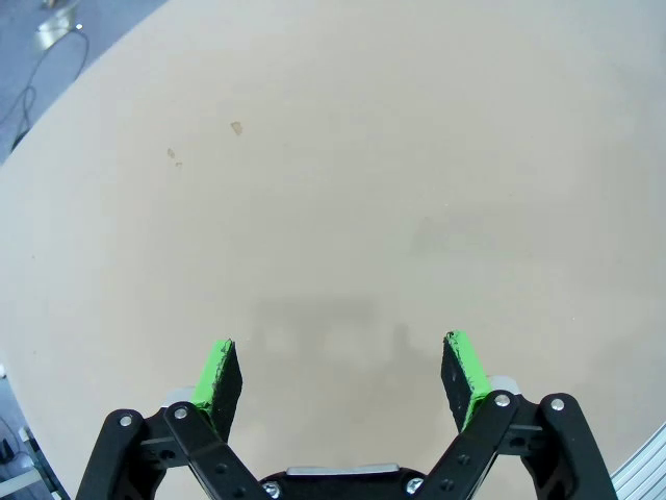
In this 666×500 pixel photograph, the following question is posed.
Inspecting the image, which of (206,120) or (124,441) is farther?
(206,120)

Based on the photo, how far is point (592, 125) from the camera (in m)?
0.229

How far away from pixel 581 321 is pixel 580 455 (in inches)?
7.49

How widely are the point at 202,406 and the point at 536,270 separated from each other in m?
0.221

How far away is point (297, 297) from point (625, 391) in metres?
0.261

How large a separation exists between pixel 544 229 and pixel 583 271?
0.042m

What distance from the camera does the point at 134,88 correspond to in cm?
29.1

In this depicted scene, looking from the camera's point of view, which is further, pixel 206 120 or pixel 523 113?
pixel 206 120

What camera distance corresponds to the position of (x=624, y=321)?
0.215 meters

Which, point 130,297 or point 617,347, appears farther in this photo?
point 130,297

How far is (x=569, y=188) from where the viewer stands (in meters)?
0.230

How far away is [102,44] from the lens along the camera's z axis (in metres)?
1.412

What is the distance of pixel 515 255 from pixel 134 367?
0.297 metres

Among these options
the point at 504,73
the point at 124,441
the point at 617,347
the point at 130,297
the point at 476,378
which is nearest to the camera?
the point at 124,441

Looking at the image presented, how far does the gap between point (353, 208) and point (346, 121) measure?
0.065 metres

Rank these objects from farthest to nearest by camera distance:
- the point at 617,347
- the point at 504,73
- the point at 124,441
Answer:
the point at 504,73
the point at 617,347
the point at 124,441

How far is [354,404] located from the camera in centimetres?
24.0

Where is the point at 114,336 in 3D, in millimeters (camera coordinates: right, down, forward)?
(-179, 68, 271)

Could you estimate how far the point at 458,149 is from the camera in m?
0.244

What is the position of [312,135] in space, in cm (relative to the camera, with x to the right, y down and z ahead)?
(-1.4, -8.5, 26.0)

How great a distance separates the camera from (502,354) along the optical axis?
0.229 metres

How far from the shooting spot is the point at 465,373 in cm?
10.9

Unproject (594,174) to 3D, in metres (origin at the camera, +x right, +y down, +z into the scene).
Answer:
(0.194, -0.059, 0.227)
